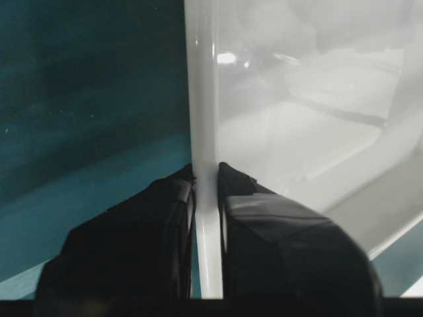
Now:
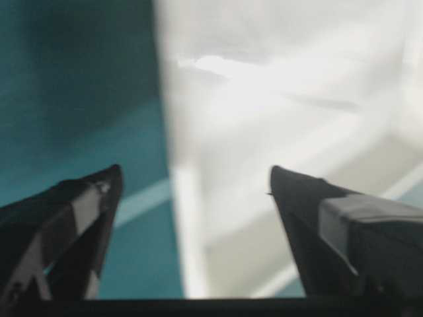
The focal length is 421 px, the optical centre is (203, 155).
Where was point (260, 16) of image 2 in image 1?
[364, 28]
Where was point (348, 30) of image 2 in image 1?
out of view
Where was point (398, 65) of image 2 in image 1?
out of view
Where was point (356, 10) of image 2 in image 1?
out of view
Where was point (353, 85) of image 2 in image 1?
out of view
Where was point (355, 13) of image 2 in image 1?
out of view
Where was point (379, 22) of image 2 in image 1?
out of view
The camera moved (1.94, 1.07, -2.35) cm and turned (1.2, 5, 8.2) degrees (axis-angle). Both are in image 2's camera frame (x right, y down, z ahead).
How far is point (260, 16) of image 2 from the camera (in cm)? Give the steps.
Match in image 1: (364, 28)
Lens distortion: small
Without the rotation = (364, 28) rotated by (-1.2, -5, -8.2) degrees = (304, 22)
Parallax in x = 304 − 260 = 44 px
Pixels from centre = 304 − 203 = 101 px
Depth = (focal length × move right − pixels from centre × move ahead) ÷ parallax = (421 × 1.94 − 101 × (-2.35)) ÷ 44 = (816.74 − (-237.35)) ÷ 44 = 1054.09 ÷ 44 = 24.0 cm
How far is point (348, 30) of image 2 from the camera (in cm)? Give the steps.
Match in image 1: out of view, so can't triangulate
Estimated depth ≈ 29.4 cm
